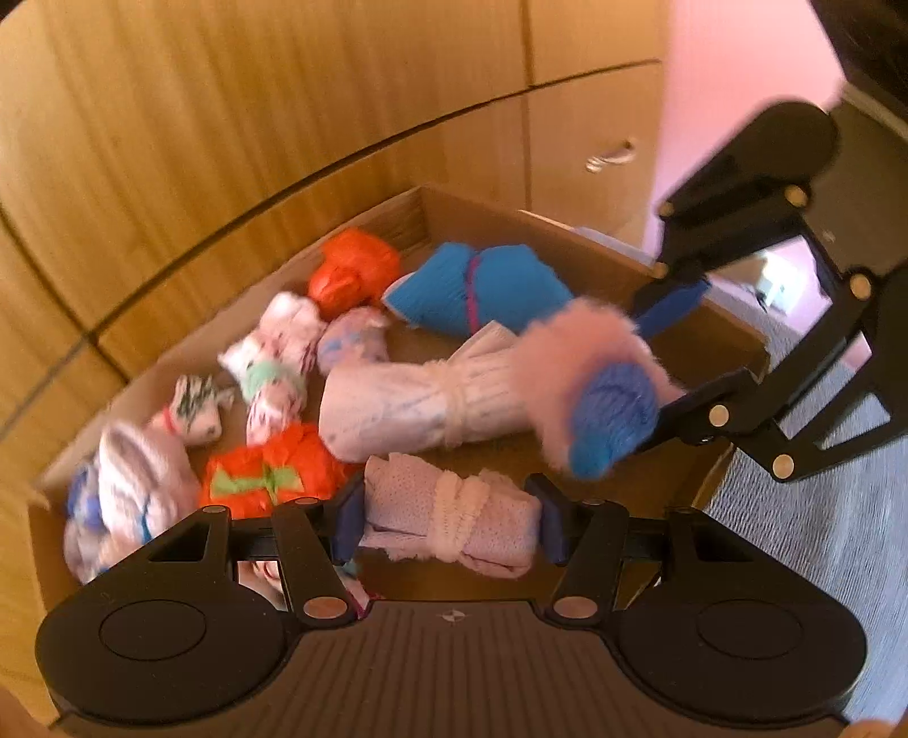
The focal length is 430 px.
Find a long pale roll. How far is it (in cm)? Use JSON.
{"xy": [420, 403], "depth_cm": 15.0}
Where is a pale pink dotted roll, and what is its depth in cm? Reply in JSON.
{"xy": [454, 524], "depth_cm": 12.3}
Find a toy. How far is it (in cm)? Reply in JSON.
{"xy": [596, 386], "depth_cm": 12.2}
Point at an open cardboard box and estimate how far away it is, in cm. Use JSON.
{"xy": [476, 206], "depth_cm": 22.5}
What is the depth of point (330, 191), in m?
0.216
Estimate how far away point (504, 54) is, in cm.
23.3
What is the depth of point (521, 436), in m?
0.178
